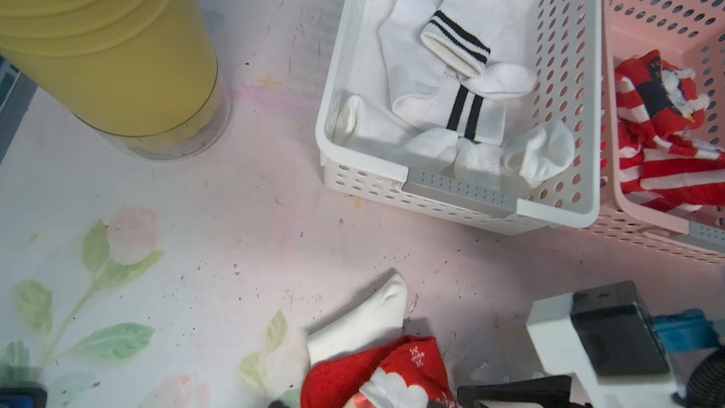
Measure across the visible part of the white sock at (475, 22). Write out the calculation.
Physical span ≈ 7.4 cm
Opposite edges: (442, 2), (498, 36)
Span in pixels = √((498 - 442)² + (36 - 2)²) = 66 px
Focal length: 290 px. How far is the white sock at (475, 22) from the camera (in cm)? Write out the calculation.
Distance from the camera = focal length × physical span / span in pixels = 290 × 7.4 / 66 = 32.5 cm
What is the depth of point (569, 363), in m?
0.128
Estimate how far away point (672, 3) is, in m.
0.331
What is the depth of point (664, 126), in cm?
26.9
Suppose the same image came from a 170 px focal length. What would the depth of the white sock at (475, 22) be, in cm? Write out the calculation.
Distance from the camera = focal length × physical span / span in pixels = 170 × 7.4 / 66 = 19.1 cm
